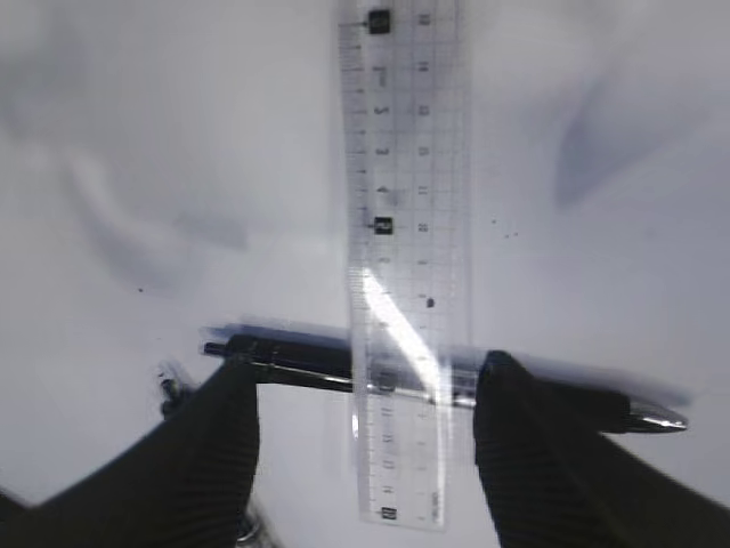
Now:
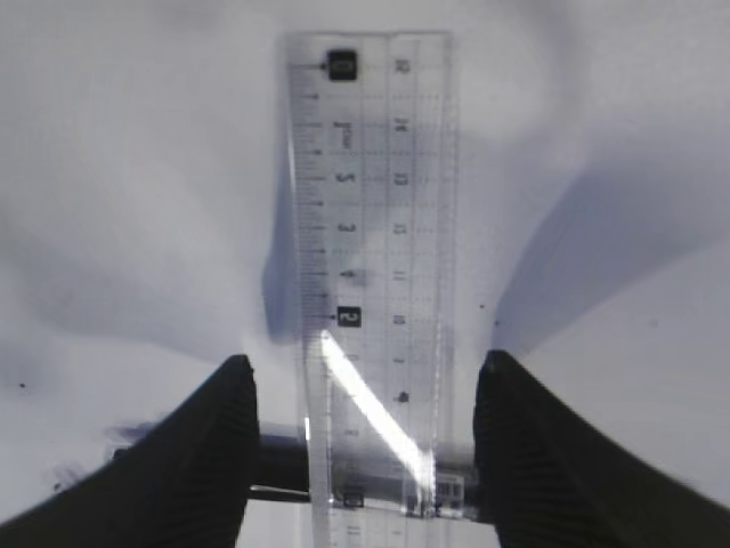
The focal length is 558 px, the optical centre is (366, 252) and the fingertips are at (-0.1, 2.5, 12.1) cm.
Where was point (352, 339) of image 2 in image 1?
[385, 245]
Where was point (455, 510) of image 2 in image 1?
[470, 399]
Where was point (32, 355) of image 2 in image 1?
[149, 263]
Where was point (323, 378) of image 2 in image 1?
[363, 278]
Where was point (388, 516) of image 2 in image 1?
[414, 402]
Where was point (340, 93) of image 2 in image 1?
[377, 43]
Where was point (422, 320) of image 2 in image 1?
[441, 228]
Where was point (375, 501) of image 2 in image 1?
[404, 389]
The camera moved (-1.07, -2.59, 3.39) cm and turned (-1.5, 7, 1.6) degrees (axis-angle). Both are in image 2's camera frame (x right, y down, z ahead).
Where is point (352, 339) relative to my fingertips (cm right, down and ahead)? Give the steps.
In image 1: (385, 245)
Lens distortion: small
Corrected for the turn = (385, 245) rotated by (1.5, -7, -1.6) degrees = (316, 231)
Shift in y = 231 - 339 = -108 px
Pixels from centre = 231 - 252 = -21 px
Depth = (focal length * move down - pixels from centre * move ahead) / shift = (558 * (-2.59) - (-21) * 3.39) / (-108) = (-1445.22 - (-71.19)) / (-108) = -1374.03 / (-108) = 12.7 cm
Right of the camera = (x - centre x) * depth / focal length = (352 - 366) * 12.7 / 558 = -0.3 cm
Down from the camera = (y - centre y) * depth / focal length = (339 - 252) * 12.7 / 558 = 2.0 cm
Offset = (right, down, depth) - fingertips = (-0.3, 2.0, 12.7) - (-0.1, 2.5, 12.1) = (-0.2, -0.5, 0.6) cm
Would closing now pinch that exact spot? maybe
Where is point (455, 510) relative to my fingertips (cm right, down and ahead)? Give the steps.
In image 1: (470, 399)
Lens distortion: small
Corrected for the turn = (470, 399) rotated by (1.5, -7, -1.6) degrees = (404, 379)
Shift in y = 379 - 510 = -131 px
Pixels from centre = 379 - 252 = 127 px
Depth = (focal length * move down - pixels from centre * move ahead) / shift = (558 * (-2.59) - 127 * 3.39) / (-131) = (-1445.22 - 430.53) / (-131) = -1875.75 / (-131) = 14.3 cm
Right of the camera = (x - centre x) * depth / focal length = (455 - 366) * 14.3 / 558 = 2.3 cm
Down from the camera = (y - centre y) * depth / focal length = (510 - 252) * 14.3 / 558 = 6.6 cm
Offset = (right, down, depth) - fingertips = (2.3, 6.6, 14.3) - (-0.1, 2.5, 12.1) = (2.4, 4.1, 2.2) cm
Would closing now pinch that exact spot? no
